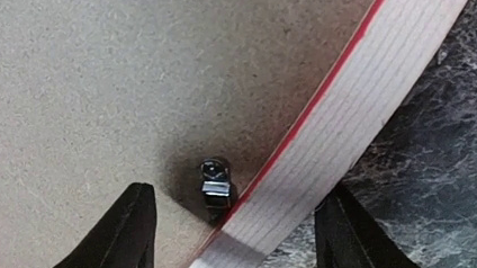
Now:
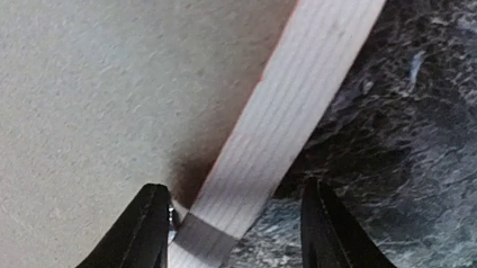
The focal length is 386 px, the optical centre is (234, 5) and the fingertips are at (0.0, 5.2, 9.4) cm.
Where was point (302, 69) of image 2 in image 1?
[405, 27]
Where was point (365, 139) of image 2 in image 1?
[433, 110]
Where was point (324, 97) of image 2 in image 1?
[422, 60]
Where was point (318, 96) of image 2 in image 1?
[417, 58]
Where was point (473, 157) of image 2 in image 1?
out of view
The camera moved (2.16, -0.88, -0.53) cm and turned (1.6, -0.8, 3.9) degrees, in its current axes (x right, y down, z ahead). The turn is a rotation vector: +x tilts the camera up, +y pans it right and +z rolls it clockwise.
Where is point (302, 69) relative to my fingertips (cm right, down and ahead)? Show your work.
In image 1: (405, 27)
Lens distortion: too large to triangulate
Depth by eye ≈ 8.0 cm
Right of the camera = (x − centre x) × depth / focal length = (302 − 234) × 8.0 / 386 = 1.4 cm
Down from the camera = (y − centre y) × depth / focal length = (69 − 5) × 8.0 / 386 = 1.3 cm
From the fingertips = (right, down, depth) − fingertips = (1.4, 1.3, 8.0) − (0.0, 5.2, 9.4) = (1.4, -3.9, -1.4) cm
If I closed now, would that point be between the fingertips? no
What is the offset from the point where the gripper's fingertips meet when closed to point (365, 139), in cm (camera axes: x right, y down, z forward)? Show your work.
In image 1: (433, 110)
Lens distortion: too large to triangulate
Depth by eye ≈ 9.6 cm
Right of the camera ≈ 3.5 cm
Down from the camera ≈ 3.6 cm
From the fingertips = (right, down, depth) − fingertips = (3.5, 3.6, 9.6) − (0.0, 5.2, 9.4) = (3.5, -1.6, 0.2) cm
If I closed now, would that point be between the fingertips? maybe
